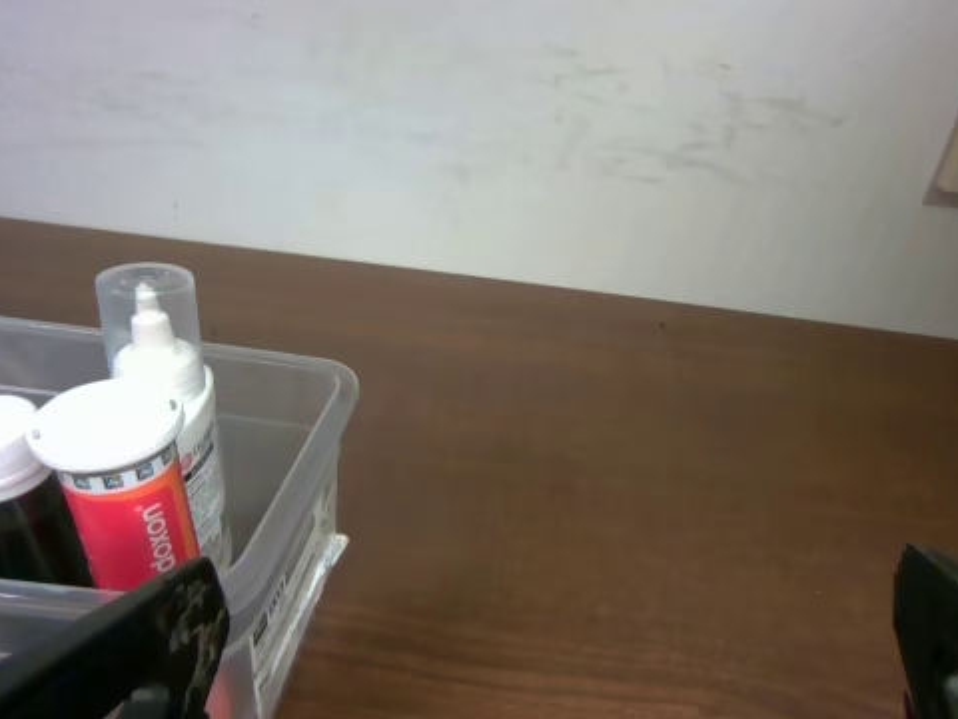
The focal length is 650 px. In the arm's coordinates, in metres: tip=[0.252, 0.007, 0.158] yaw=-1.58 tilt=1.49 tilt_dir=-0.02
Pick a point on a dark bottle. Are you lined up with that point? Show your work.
Dark bottle: at (16, 532)
Spot straight below the gripper: below the picture
Error right in the picture ≈ -0.146 m
Error up in the picture ≈ 0.075 m
Picture right, in the arm's axes = (cos(yaw), sin(yaw)) = (cos(-1.58), sin(-1.58)) = (-0.009, -1.000)
Picture up, in the arm's axes = (-sin(yaw), cos(yaw)) = (1.000, -0.009)
Move = error right · picture right + error up · picture up = -0.146 · (-0.009, -1.000) + 0.075 · (1.000, -0.009) = (0.076, 0.145) m
Target = tip + move = (0.252, 0.007) + (0.076, 0.145) = (0.328, 0.152) m
Distance to move = √(0.076² + 0.145²) = 0.164 m
Lined up (within 0.02 m)? 0.164 ≥ 0.02, so no
